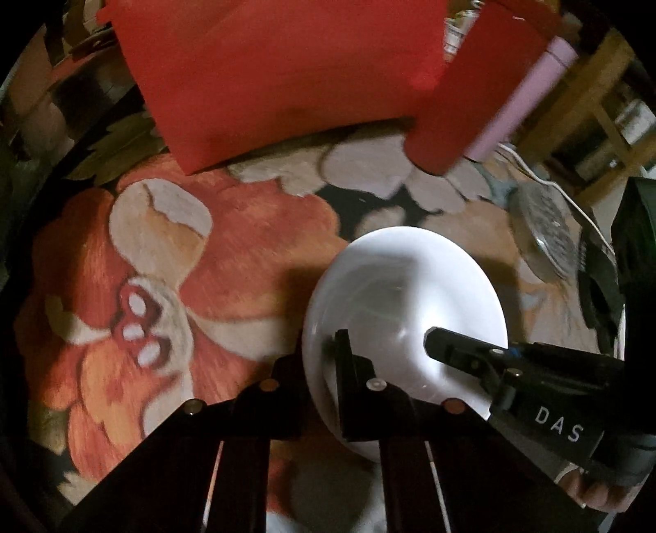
Prompt: What's the distance to point (253, 236) from the camera position?
Response: Roughly 180 millimetres from the viewpoint.

Prompt: Give the depth of the white bowl at (405, 295) relative to the camera.
Response: That's 147 millimetres.

Prompt: Tell me which of point (525, 185) and the flowered rug at (230, 254) sits nearer to the lens.
Response: The flowered rug at (230, 254) is nearer.

Prompt: Find the distance between point (216, 200) and the camera.
Response: The depth is 183 millimetres.

Prompt: What's the distance from my viewpoint to point (463, 157)?
Response: 271 millimetres, roughly.

Prompt: Compare point (386, 252) with point (199, 277): which one is closer to the camera?
Response: Looks like point (386, 252).

